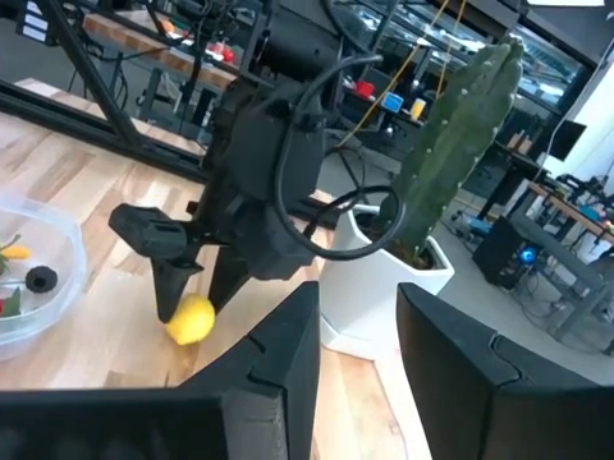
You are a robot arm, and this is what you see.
Q: Relative to the camera, is pixel (168, 353) nearer than pixel (7, 352)?
A: No
Q: For the log: distance between pixel (449, 224) and pixel (87, 266)? I need it in mm.
A: Roughly 4349 mm in a straight line.
Q: Point to a lemon.
A: (189, 321)
